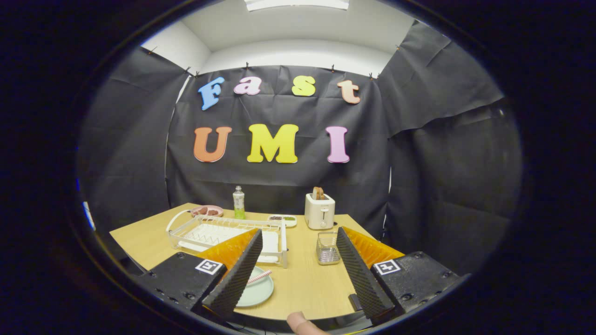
Given the surface at x=175, y=171 and the surface at x=233, y=232, return the one closer to the camera.
the surface at x=233, y=232
Given the surface at x=196, y=209 and the surface at x=346, y=103, return the one closer to the camera.
the surface at x=196, y=209
Given the surface at x=212, y=206 and the surface at x=350, y=136, return the one closer to the camera.
the surface at x=212, y=206
What distance separates the surface at x=337, y=123 from the camera?
approx. 1013 mm
What's the 3D distance the surface at x=350, y=136 to the surface at x=337, y=123?
approx. 143 mm
need distance the surface at x=196, y=209 to the surface at x=233, y=232
approx. 416 mm
Tell me the distance between the surface at x=175, y=171 and the surface at x=212, y=206.
approx. 511 mm
